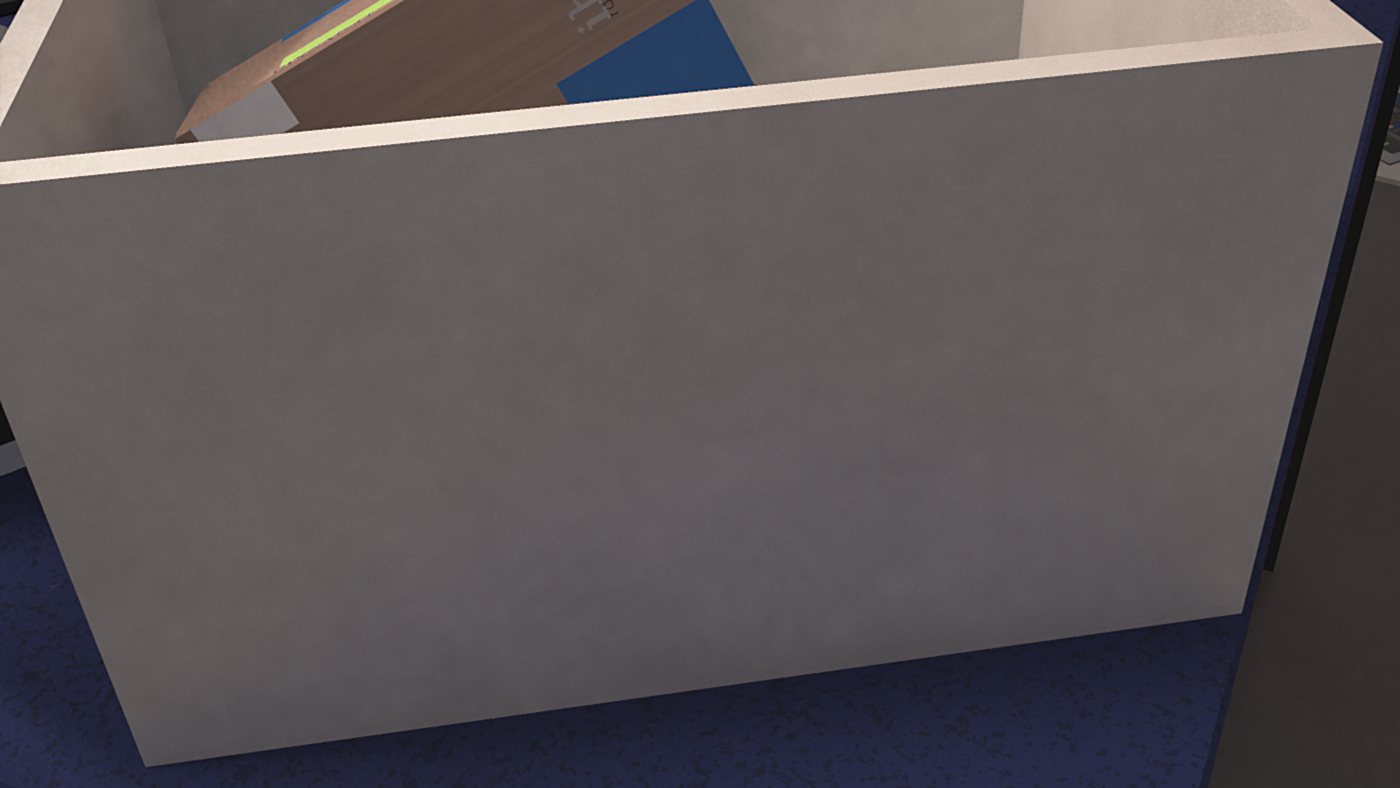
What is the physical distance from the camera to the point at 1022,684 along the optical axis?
0.403 metres

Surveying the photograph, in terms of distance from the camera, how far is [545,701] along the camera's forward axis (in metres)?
0.400

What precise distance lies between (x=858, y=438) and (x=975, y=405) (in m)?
0.029

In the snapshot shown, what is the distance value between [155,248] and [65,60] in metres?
0.089

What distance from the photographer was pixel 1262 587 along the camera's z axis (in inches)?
50.76

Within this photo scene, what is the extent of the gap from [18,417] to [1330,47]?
0.291 meters

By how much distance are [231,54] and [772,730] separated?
0.272m

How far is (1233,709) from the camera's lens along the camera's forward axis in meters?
1.183

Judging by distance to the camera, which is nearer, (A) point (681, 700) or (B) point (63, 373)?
(B) point (63, 373)

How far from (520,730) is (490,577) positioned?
51 mm

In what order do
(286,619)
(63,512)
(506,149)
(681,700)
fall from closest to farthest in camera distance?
(506,149) → (63,512) → (286,619) → (681,700)

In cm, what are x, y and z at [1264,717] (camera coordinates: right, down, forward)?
(44.2, 25.3, 117.5)

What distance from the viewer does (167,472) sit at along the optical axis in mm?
338

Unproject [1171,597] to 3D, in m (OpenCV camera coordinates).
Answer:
(0.130, 0.056, 0.413)

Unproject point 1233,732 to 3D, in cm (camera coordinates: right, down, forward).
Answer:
(41.4, 26.2, 116.5)

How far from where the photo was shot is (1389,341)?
1571 millimetres

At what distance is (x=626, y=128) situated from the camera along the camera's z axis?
0.305 meters

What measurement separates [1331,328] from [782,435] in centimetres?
92.3

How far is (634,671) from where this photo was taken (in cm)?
39.8

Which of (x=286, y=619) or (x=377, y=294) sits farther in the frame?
(x=286, y=619)

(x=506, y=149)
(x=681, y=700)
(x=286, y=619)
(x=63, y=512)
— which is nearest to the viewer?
(x=506, y=149)

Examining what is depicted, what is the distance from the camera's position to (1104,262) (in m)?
0.342
